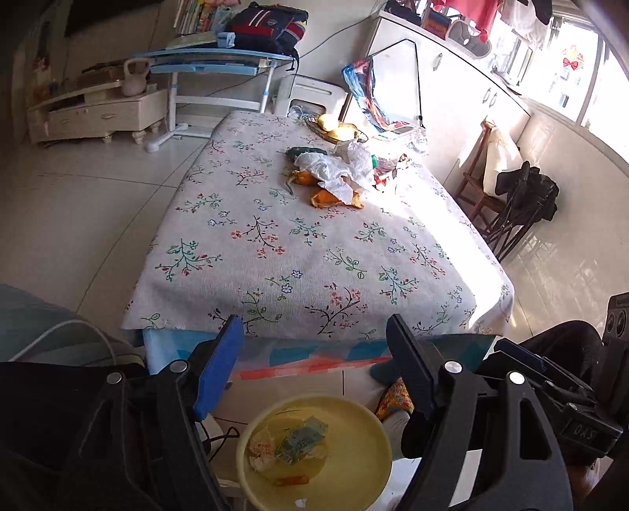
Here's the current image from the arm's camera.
Prompt: Would you say the spot at (193, 291) sits under 30 centimetres away from the camera? True or false?
Response: True

Prompt: Find the distance between the table seen at (275, 252) and the camera. I need it in cm. Leave out the unit.
Response: 22.2

Prompt: Let me know the depth of the spot at (300, 249). I need it in cm. Leave out the unit.
Response: 23.2

Prompt: How long would a straight line from the green carton seen at (303, 438) to the table seen at (275, 252) be, in cm? Leave out the unit.
Response: 38.2

Prompt: Along the viewing direction, how far away is the green carton seen at (303, 438), in cm? Leave out the unit.
Response: 36.6

Prompt: Which lies at the greater depth: the spot at (236, 272) or the spot at (400, 172)?
Response: spot at (400, 172)

Prompt: Does the spot at (212, 170) or the spot at (480, 117) sit farther from the camera?
Response: spot at (480, 117)

